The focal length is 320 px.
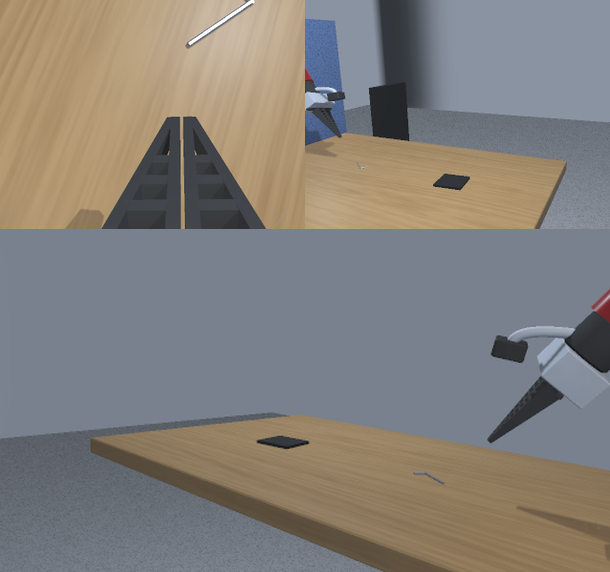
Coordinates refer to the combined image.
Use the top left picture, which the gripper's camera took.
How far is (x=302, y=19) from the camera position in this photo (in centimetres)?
21.9

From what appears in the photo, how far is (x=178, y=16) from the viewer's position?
0.683 ft

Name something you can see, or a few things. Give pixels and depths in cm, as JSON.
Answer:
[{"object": "hex key", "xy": [228, 16], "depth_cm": 20.9}]

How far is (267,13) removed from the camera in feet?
0.709

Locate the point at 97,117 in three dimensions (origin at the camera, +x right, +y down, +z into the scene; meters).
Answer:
(-0.033, 0.001, 0.195)

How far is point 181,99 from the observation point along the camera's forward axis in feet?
0.662

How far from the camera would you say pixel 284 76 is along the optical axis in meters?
0.212

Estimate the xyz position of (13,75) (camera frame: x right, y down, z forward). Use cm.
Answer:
(-8.2, -2.3, 19.2)

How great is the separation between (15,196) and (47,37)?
0.094m

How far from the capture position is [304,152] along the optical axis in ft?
0.677

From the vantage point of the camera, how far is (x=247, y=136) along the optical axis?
0.203 meters

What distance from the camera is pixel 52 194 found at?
187 mm
